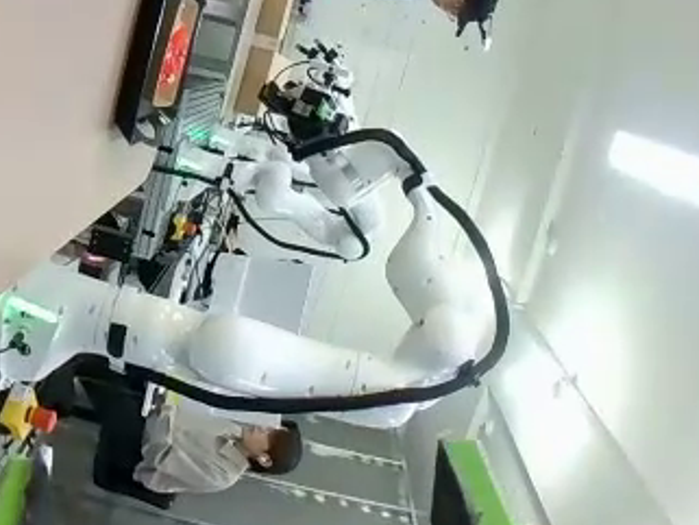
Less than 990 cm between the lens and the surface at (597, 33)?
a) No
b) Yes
b)
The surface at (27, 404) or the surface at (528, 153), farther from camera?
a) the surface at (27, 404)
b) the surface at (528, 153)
b)
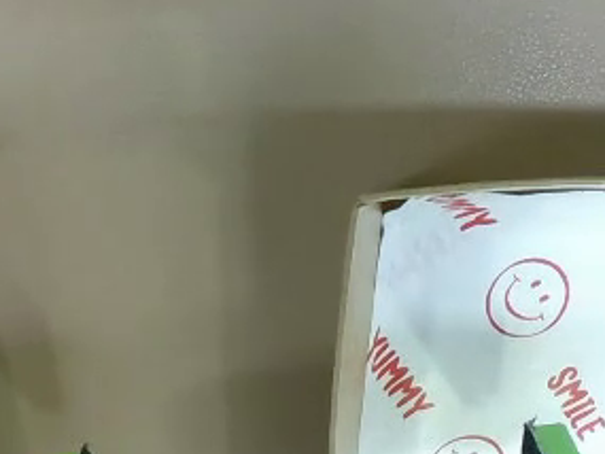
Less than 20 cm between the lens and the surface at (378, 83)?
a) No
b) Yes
b)
